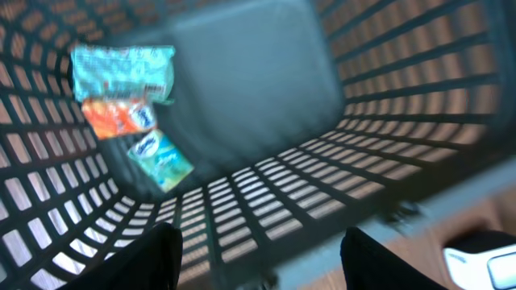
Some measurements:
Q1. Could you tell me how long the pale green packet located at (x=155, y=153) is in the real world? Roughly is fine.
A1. I'd guess 73 millimetres.

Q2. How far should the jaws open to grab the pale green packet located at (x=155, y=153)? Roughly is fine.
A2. Around 50 millimetres across.

